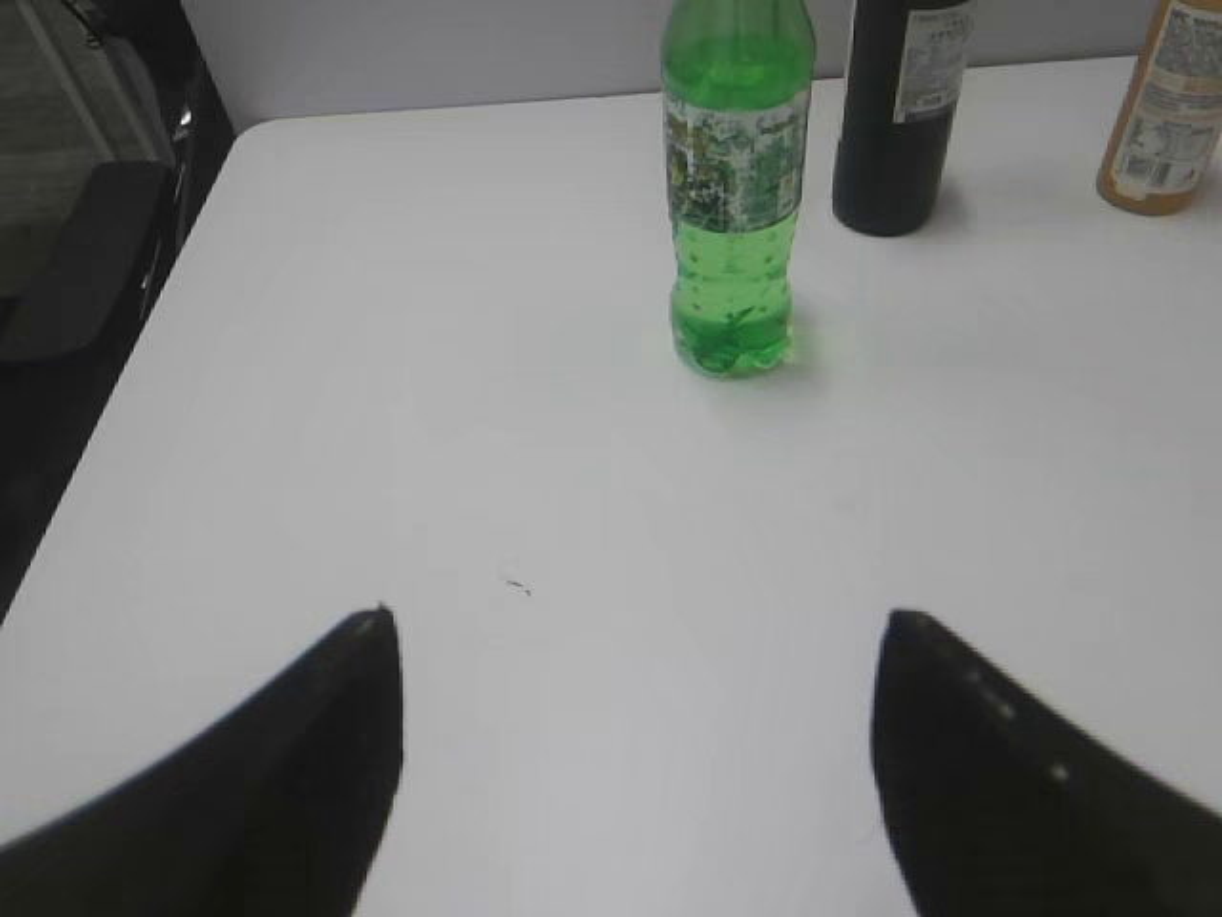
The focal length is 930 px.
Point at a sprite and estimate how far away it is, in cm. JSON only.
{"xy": [734, 182], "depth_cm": 38.6}
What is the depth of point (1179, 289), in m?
0.509
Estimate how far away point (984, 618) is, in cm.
38.5
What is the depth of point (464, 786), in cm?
35.1
